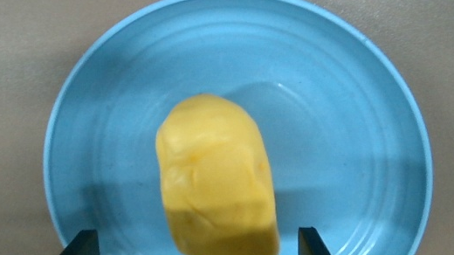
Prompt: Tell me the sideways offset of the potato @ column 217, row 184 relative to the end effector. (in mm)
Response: 9 mm right

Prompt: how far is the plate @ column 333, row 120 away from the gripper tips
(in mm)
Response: 91 mm

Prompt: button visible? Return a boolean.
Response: false

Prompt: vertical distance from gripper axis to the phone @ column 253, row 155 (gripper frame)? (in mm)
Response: No phone in view, so I can't say.

